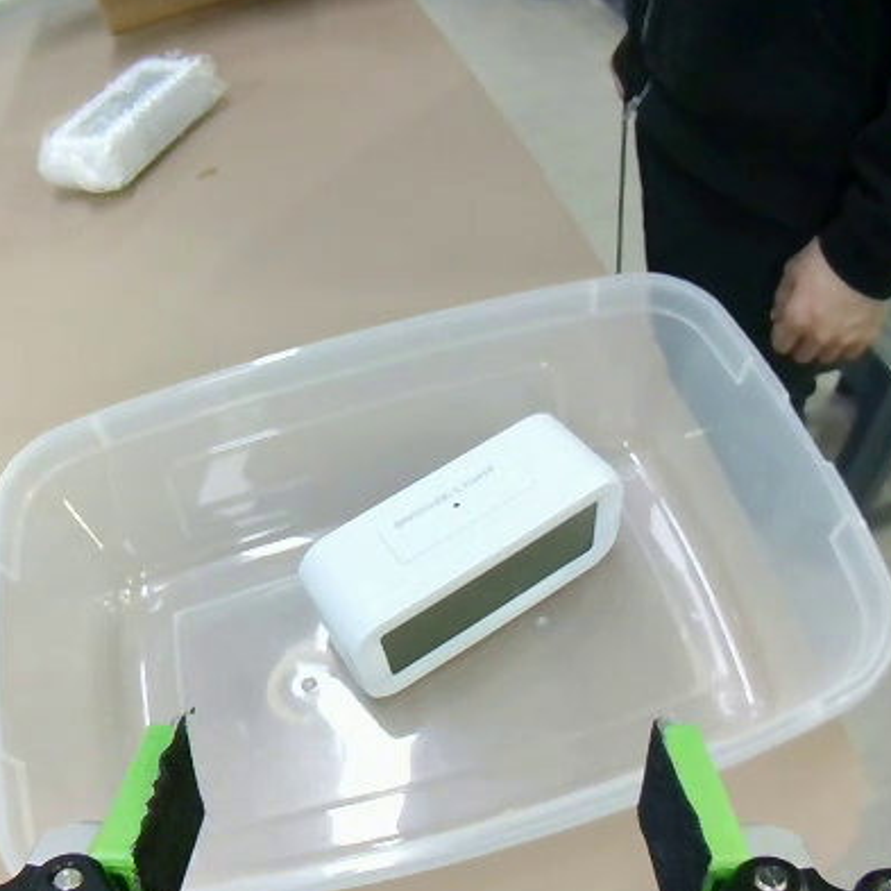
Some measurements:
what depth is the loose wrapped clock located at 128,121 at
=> 58.7 centimetres
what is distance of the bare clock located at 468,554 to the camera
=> 31.8 centimetres
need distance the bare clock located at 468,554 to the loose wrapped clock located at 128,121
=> 48.4 centimetres
